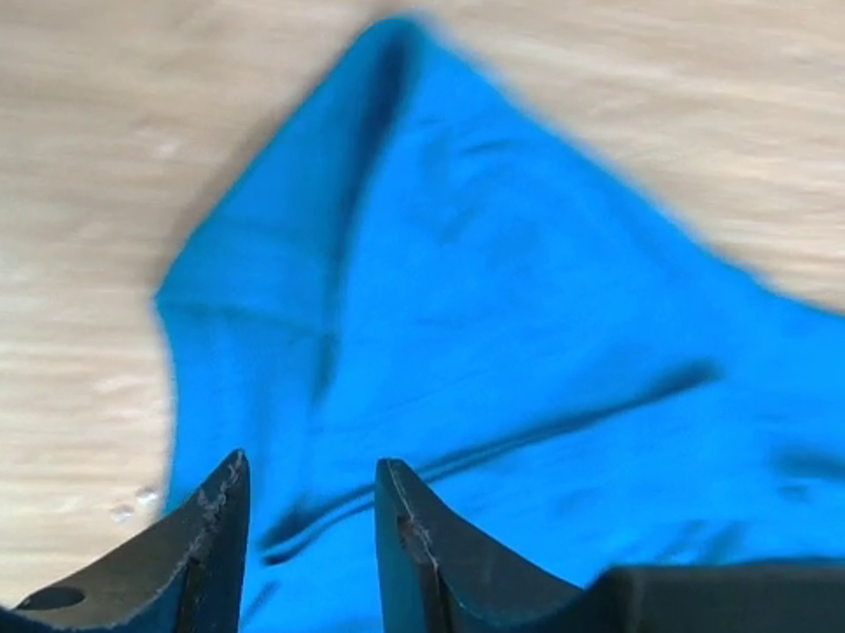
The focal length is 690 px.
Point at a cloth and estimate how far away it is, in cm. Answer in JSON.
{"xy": [429, 287], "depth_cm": 21.9}
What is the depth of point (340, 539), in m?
0.249
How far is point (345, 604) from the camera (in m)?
0.260
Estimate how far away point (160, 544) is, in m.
0.095
